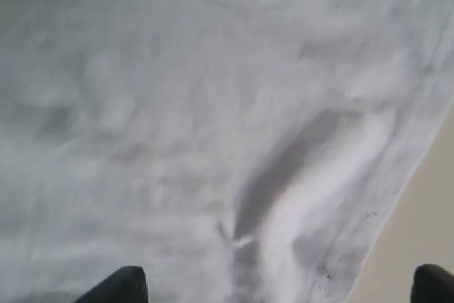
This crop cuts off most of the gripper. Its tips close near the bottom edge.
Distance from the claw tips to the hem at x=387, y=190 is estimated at 13.0cm.
